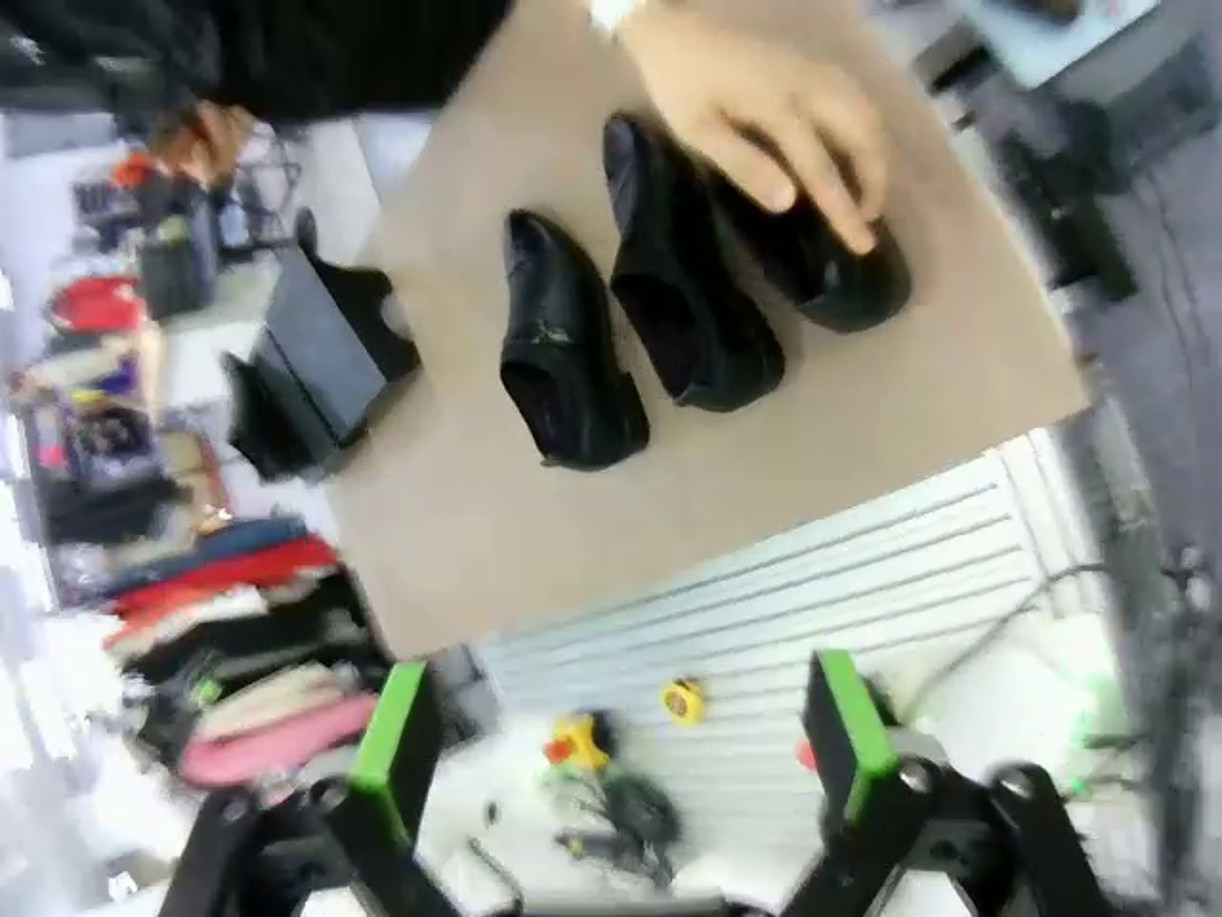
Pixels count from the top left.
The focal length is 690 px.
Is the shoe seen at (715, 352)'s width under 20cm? yes
